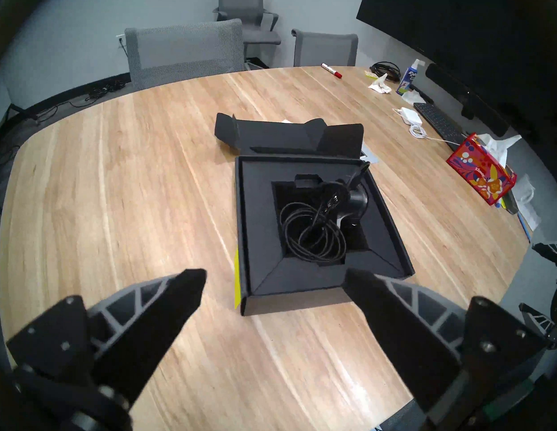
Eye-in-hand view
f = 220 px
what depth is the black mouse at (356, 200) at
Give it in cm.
28.2
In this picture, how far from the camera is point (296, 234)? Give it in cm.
28.1
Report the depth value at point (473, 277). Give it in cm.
46.6
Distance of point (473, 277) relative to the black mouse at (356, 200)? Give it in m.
0.460
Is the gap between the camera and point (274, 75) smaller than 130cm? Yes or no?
Yes
